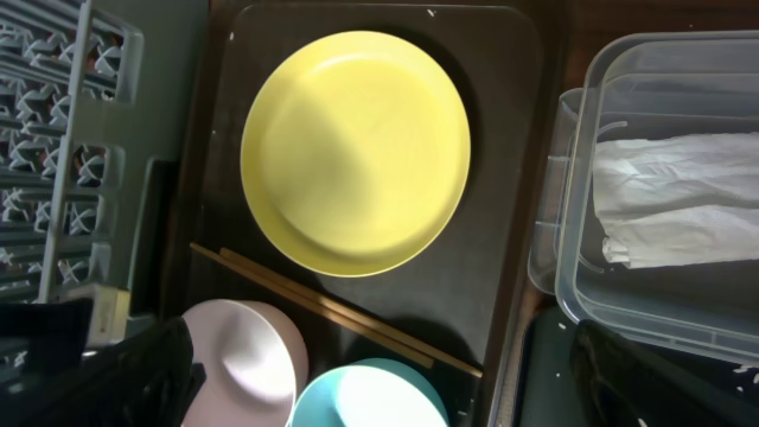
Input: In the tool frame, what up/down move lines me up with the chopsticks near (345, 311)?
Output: 12.9 cm down.
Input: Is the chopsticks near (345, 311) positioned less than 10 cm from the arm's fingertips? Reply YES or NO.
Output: NO.
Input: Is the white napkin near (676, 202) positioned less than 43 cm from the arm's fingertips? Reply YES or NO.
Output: YES.
